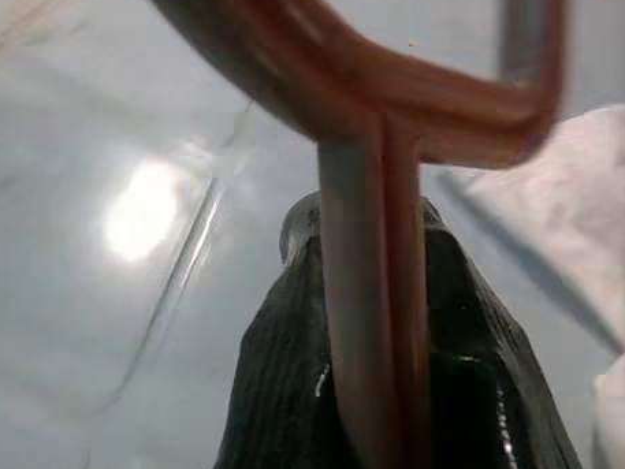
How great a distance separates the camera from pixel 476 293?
0.068 metres

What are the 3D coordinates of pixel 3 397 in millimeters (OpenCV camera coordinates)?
(-70, 37, 130)

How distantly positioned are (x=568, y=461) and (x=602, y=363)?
0.140 metres

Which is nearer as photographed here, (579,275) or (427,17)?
(579,275)

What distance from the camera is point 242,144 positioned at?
0.689 feet

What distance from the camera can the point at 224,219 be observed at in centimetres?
18.4

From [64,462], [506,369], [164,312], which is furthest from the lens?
[164,312]

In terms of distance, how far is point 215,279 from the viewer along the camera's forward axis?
0.167m

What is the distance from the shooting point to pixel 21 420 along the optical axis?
0.128 meters

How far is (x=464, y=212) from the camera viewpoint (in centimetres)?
21.2

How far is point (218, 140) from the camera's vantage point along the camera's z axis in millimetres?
208

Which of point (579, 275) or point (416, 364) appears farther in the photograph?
point (579, 275)

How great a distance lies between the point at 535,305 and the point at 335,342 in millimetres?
148

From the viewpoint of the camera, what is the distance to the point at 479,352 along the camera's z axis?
0.199 feet

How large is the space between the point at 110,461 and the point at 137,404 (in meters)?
0.014

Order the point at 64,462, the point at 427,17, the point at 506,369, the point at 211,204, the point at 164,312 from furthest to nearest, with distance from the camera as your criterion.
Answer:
the point at 427,17, the point at 211,204, the point at 164,312, the point at 64,462, the point at 506,369

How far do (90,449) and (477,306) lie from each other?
0.326 feet

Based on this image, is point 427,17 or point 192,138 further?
point 427,17

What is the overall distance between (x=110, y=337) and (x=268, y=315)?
0.296 feet

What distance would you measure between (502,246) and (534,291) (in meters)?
0.020

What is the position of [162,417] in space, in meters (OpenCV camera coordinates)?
(-0.035, 0.043, 0.135)

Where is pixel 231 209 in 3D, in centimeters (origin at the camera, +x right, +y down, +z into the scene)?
(-2.7, -0.8, 18.7)

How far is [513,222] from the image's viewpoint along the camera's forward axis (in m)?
0.215
